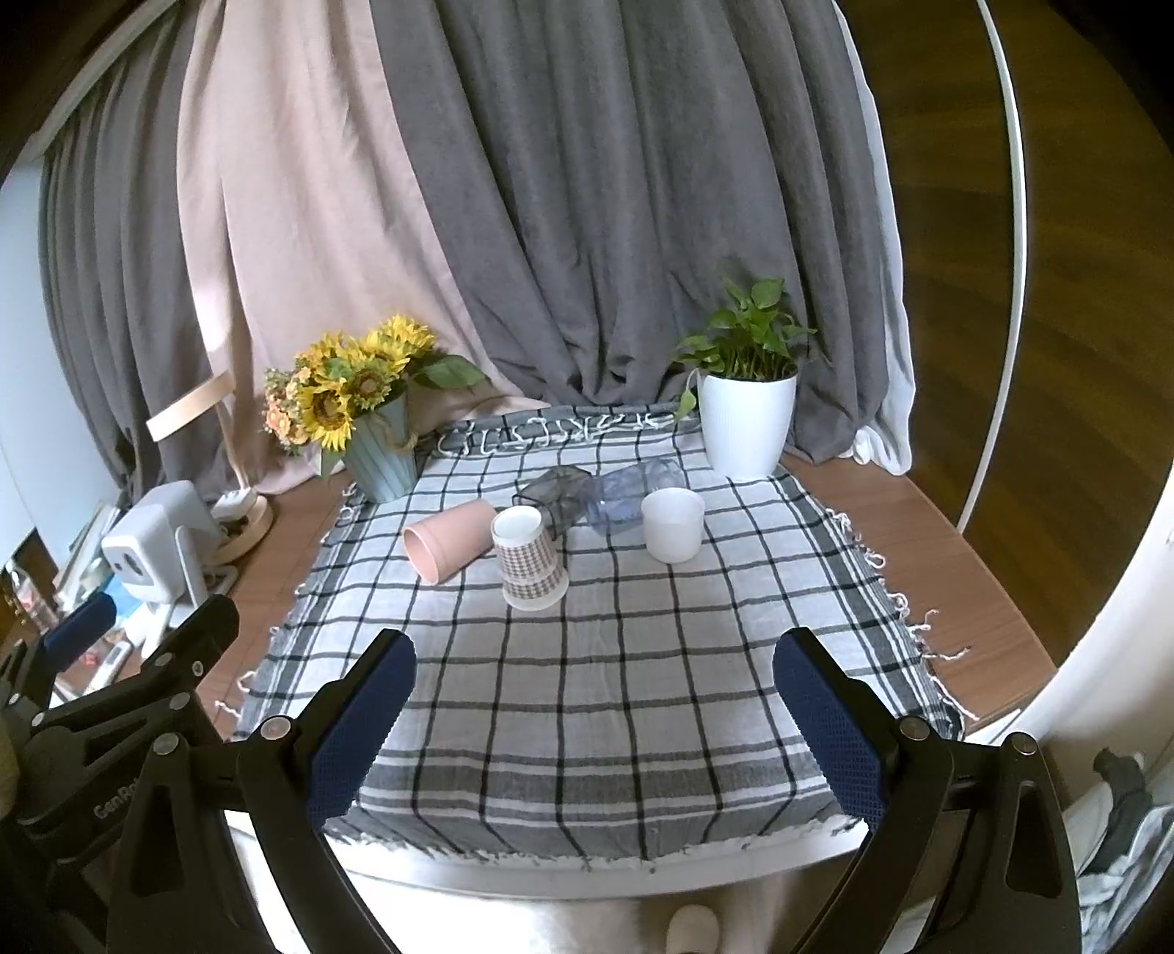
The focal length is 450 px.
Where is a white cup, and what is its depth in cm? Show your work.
Location: (674, 511)
Edge pixels: (673, 487), (673, 563)
Size in the image = 563 - 487 = 76 px
Real size ~ 8.3 cm
Depth = focal length * real size / size in the image = 450 * 8.3 / 76 = 49.1 cm
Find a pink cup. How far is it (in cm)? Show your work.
Location: (446, 541)
Edge pixels: (441, 512), (467, 564)
Size in the image = sqrt((467 - 441)**2 + (564 - 512)**2) = 58 px
Real size ~ 6.6 cm
Depth = focal length * real size / size in the image = 450 * 6.6 / 58 = 51.2 cm
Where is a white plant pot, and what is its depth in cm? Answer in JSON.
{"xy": [743, 415], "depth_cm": 54.2}
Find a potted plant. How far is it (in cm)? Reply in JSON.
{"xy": [748, 362], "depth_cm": 54.8}
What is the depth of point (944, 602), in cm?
38.0
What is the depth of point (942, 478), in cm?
49.3
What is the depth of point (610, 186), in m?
0.50
